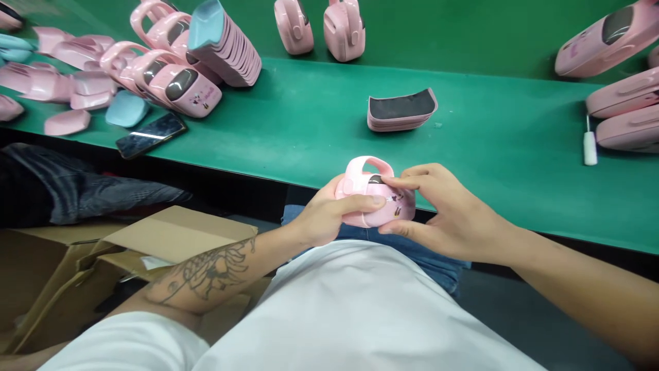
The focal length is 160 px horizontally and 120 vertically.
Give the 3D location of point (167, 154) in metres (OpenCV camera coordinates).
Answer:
(-0.372, -0.095, 0.371)

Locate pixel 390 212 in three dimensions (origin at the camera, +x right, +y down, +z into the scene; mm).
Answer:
(68, 39, 179)

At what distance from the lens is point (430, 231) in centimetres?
16.2

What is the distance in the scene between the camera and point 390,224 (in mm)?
174

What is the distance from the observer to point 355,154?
0.327 m

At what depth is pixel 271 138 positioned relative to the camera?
0.354 m

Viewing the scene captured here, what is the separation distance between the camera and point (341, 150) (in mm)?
332

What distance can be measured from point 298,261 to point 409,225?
28.4 cm

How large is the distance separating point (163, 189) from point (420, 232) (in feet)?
3.118

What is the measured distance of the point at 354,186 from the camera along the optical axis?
183mm

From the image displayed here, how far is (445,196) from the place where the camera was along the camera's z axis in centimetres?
14.4

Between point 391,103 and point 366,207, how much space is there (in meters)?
0.266

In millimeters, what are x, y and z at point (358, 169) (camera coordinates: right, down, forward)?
(35, -26, 195)

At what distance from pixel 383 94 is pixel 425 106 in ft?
0.368

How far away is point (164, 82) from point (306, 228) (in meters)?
0.431

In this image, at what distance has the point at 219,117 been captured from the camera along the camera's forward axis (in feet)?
1.236

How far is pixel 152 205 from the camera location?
2.299 feet

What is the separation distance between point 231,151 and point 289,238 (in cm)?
30.3
